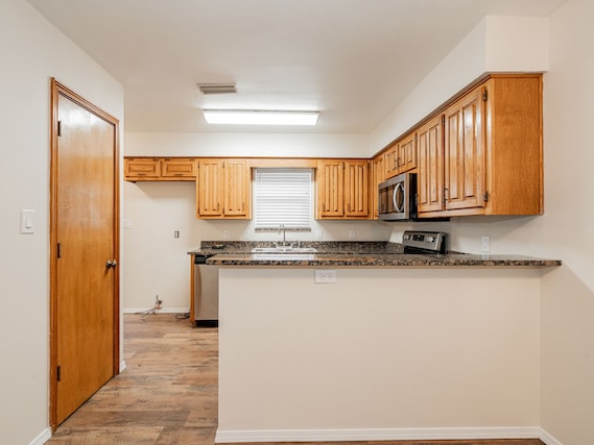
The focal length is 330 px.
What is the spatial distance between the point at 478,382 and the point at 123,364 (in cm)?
274

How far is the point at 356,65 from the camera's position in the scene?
2.48m

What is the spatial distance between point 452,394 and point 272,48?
2486 mm

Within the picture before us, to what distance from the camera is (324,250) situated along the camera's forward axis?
4.54 meters

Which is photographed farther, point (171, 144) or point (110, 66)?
point (171, 144)

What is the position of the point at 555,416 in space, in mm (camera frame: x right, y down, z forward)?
(1448, 1089, 1865)

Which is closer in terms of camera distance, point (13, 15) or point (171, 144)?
point (13, 15)

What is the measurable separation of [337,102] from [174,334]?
313 cm

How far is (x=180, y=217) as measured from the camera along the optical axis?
4.64 meters

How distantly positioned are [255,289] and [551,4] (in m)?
2.31

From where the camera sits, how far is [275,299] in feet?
6.31

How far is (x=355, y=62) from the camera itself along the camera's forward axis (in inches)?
95.7

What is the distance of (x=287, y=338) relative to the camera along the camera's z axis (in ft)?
6.31

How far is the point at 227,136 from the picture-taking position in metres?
4.25

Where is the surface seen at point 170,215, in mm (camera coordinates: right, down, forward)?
(-1827, -105, 4637)

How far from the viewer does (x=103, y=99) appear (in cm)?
250

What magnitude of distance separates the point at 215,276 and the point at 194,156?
1587 mm

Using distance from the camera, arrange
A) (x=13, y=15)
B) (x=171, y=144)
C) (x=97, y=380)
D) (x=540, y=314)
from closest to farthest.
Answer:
(x=13, y=15), (x=540, y=314), (x=97, y=380), (x=171, y=144)

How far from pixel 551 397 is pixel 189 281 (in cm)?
408

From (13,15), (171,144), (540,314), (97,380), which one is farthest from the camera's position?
(171,144)

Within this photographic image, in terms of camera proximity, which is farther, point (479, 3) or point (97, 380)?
point (97, 380)

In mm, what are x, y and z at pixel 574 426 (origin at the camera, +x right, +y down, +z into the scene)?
(1460, 1079, 1756)

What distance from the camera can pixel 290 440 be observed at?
189 centimetres
